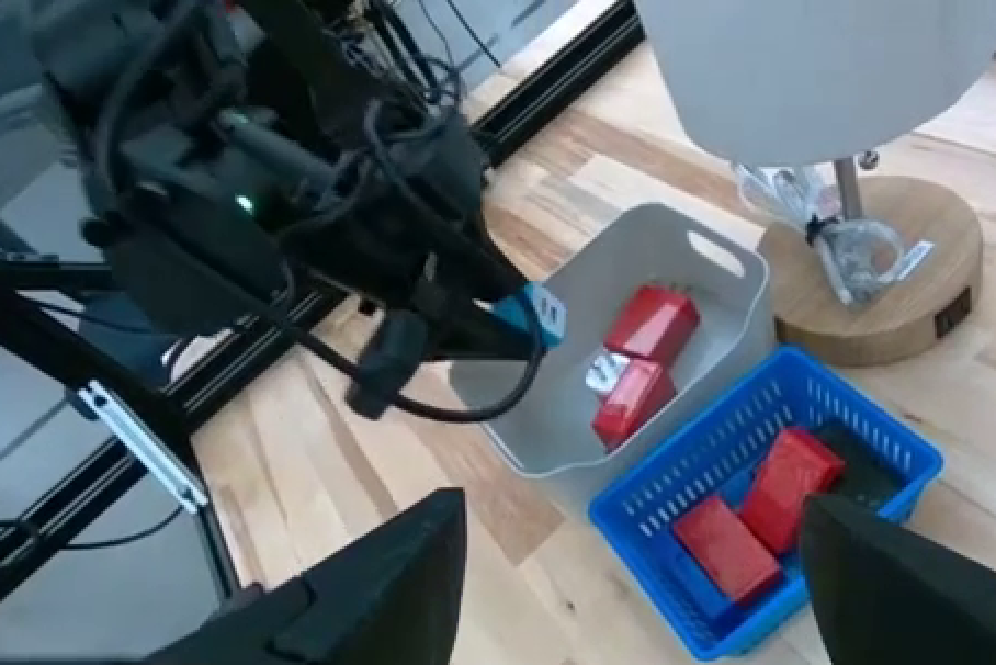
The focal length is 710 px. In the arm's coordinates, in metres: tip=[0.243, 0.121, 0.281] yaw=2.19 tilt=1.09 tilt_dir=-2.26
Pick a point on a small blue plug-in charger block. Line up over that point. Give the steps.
Small blue plug-in charger block: pixel (551, 314)
Going straight down, the gripper lands: below the picture
Error right in the picture ≈ -0.112 m
Error up in the picture ≈ 0.253 m
Picture right, in the arm's axes = (cos(yaw), sin(yaw)) = (cos(2.19), sin(2.19)) = (-0.580, 0.814)
Picture up, in the arm's axes = (-sin(yaw), cos(yaw)) = (-0.814, -0.580)
Move = error right · picture right + error up · picture up = -0.112 · (-0.580, 0.814) + 0.253 · (-0.814, -0.580) = (-0.141, -0.238) m
Goal = tip + move = (0.243, 0.121) + (-0.141, -0.238) = (0.102, -0.117) m
Distance to move = √((-0.141)² + (-0.238)²) = 0.277 m
Already lined up (within 0.02 m)? 0.277 ≥ 0.02, so no
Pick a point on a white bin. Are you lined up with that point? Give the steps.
White bin: pixel (643, 251)
Going straight down, the gripper lands: below the picture
Error right in the picture ≈ -0.070 m
Error up in the picture ≈ 0.357 m
Picture right, in the arm's axes = (cos(yaw), sin(yaw)) = (cos(2.19), sin(2.19)) = (-0.580, 0.814)
Picture up, in the arm's axes = (-sin(yaw), cos(yaw)) = (-0.814, -0.580)
Move = error right · picture right + error up · picture up = -0.070 · (-0.580, 0.814) + 0.357 · (-0.814, -0.580) = (-0.250, -0.264) m
Goal = tip + move = (0.243, 0.121) + (-0.250, -0.264) = (-0.007, -0.143) m
Distance to move = √((-0.250)² + (-0.264)²) = 0.364 m
Lined up (within 0.02 m)? 0.364 ≥ 0.02, so no
